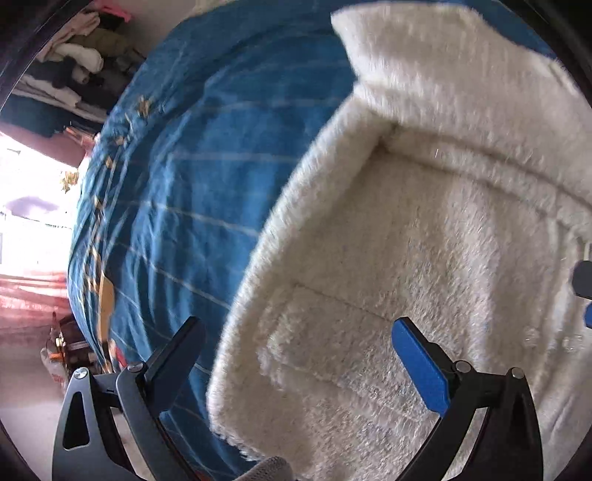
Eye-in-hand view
<question>I'm wondering how far point (360, 96) is from point (214, 292). Report lengths in cm. Answer in JSON.</question>
<answer>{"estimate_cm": 19.3}</answer>
<question>Does the camera see point (198, 273) at a greater distance than point (323, 406)? Answer in JSON.</question>
<answer>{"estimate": true}</answer>
<question>distance from camera to point (214, 292)? Report lengths in cm. Answer in JSON.</question>
<answer>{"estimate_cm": 18.2}</answer>
<question>How far into the scene is point (360, 96), counting from the camera? Report lengths in cm. Answer in JSON.</question>
<answer>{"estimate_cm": 12.8}</answer>
<question>Estimate how far from the lens point (441, 285) is. Report lengths in cm. Answer in JSON.</question>
<answer>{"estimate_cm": 11.9}</answer>
